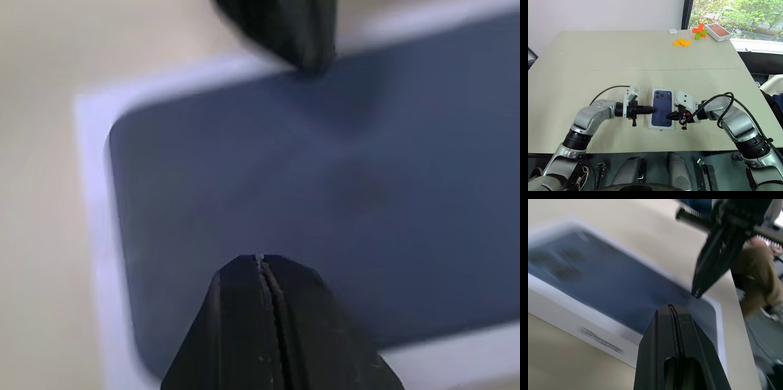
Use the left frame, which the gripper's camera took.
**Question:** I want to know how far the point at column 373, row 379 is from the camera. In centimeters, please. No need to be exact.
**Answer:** 6

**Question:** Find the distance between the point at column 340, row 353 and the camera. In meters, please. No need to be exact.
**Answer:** 0.07

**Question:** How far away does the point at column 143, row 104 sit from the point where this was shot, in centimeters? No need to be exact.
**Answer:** 14

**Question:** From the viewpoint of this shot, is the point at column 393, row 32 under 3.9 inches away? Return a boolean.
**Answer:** False

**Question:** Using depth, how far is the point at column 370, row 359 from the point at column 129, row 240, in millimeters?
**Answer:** 75

